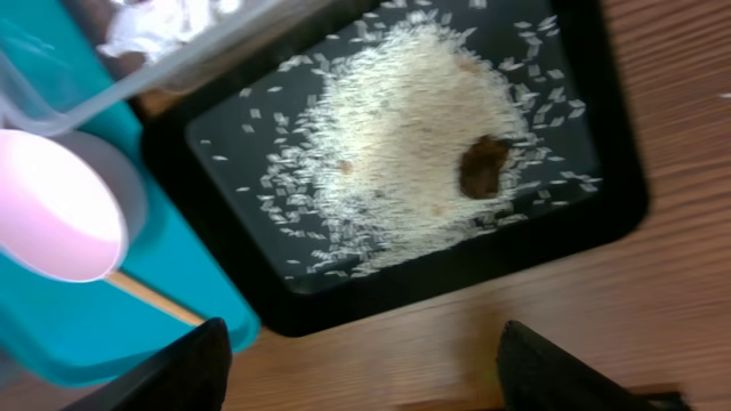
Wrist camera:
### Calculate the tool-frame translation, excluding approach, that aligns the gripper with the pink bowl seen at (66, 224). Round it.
25 cm left and 7 cm down

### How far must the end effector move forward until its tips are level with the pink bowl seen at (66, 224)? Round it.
20 cm

